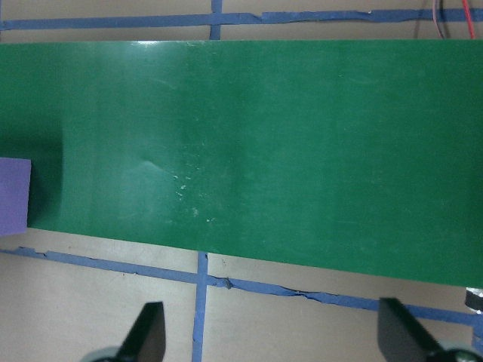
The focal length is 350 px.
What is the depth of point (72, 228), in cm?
27.6
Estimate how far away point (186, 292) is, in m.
0.336
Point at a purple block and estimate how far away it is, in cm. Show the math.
Pixel: (13, 169)
Edges: (15, 158), (15, 233)
Size in the image = 233 - 158 = 75 px
Real size ~ 6.0 cm
Distance from the camera = focal length * real size / size in the image = 350 * 6.0 / 75 = 28.0 cm
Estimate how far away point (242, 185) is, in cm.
24.4
